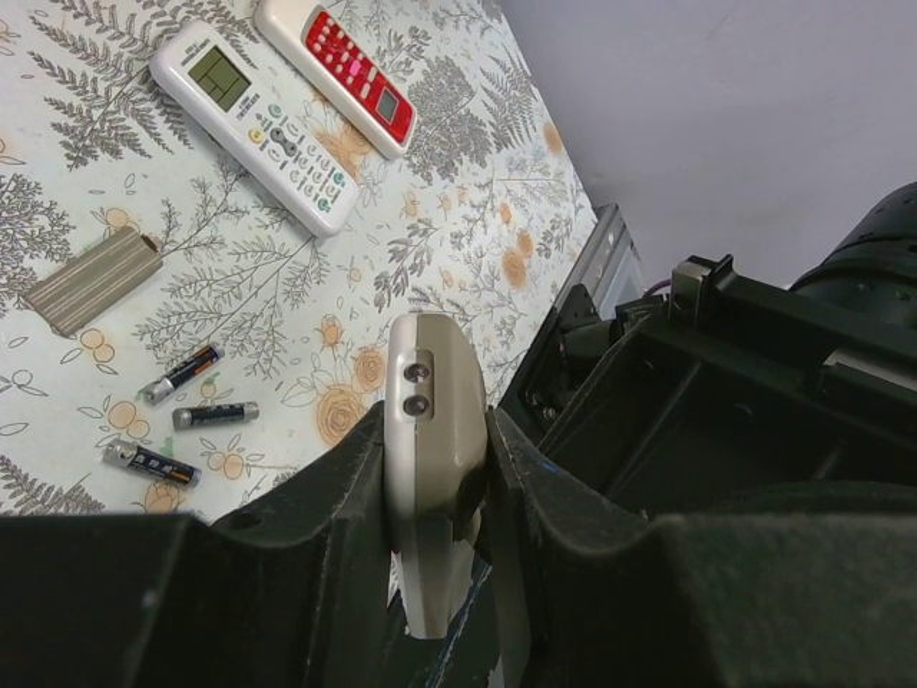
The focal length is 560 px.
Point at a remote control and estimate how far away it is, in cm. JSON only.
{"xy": [198, 70], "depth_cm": 29.2}
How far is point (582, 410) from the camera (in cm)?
16.4
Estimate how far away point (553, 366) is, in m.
0.558
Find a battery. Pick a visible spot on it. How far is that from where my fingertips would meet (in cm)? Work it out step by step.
Where the fingertips would meet: at (442, 417), depth ~ 14.9 cm
Battery: at (125, 455), depth ~ 24.5 cm
Ahead = object depth - fingertip depth = 24.5 - 14.9 = 9.6 cm
Right of the fingertips ~ -14.0 cm
Down from the fingertips ~ 2.9 cm
Straight-line distance = sqrt(ahead**2 + right**2 + down**2) = sqrt(9.6**2 + (-14.0)**2 + 2.9**2) = 17.2 cm
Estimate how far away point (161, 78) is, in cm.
28.2
